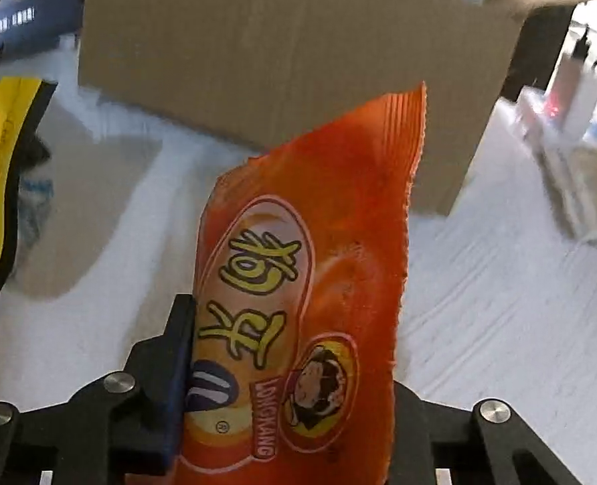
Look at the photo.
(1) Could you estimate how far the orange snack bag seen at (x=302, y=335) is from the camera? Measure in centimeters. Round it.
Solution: Close to 8 cm.
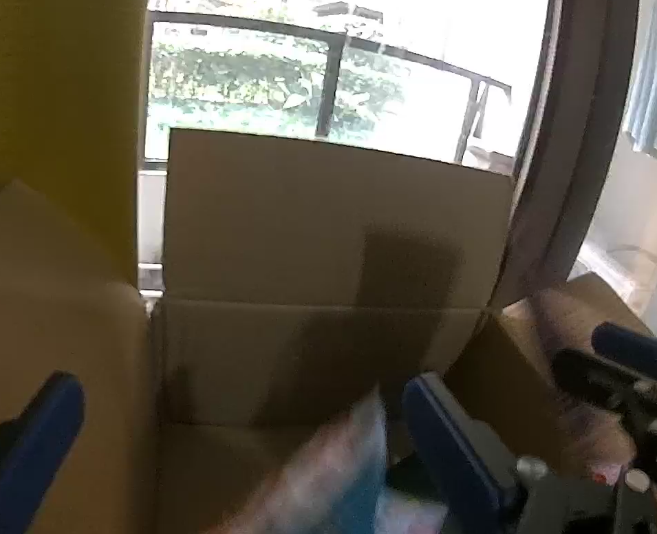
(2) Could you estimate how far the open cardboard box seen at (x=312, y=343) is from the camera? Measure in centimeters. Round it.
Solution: Close to 31 cm.
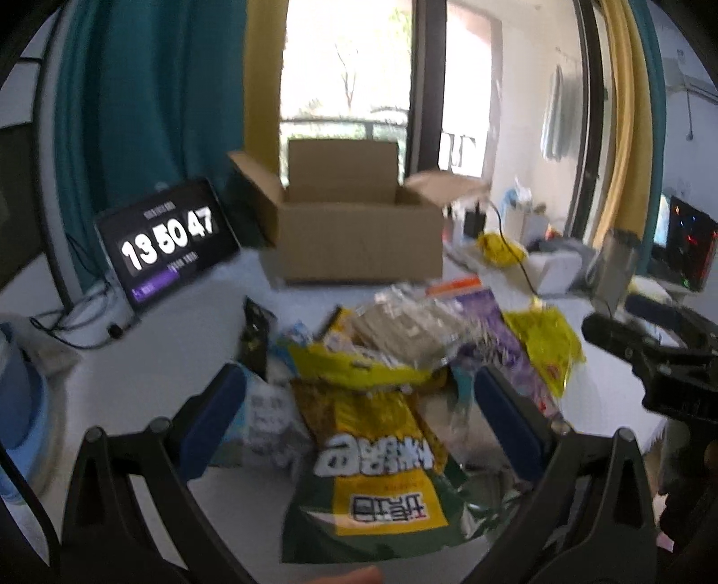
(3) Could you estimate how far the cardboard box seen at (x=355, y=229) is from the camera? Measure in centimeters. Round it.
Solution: Close to 40 cm.
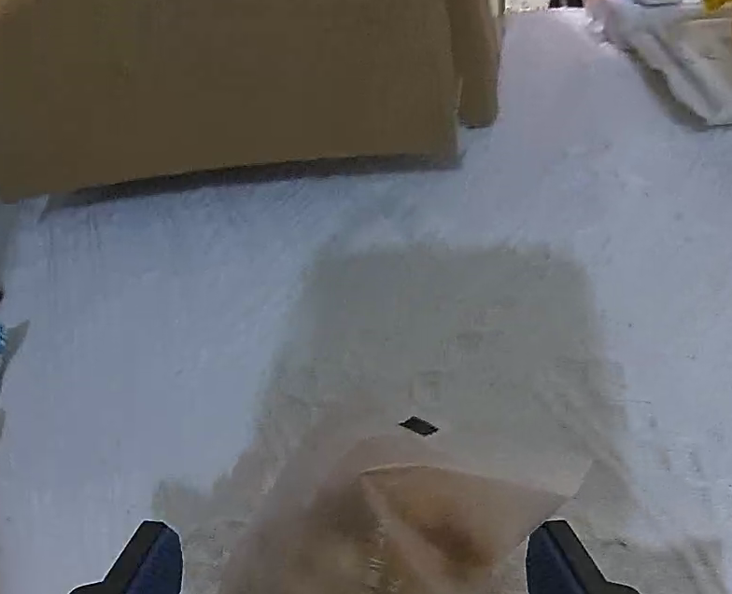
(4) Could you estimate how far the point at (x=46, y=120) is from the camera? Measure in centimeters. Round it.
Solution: Close to 25 cm.
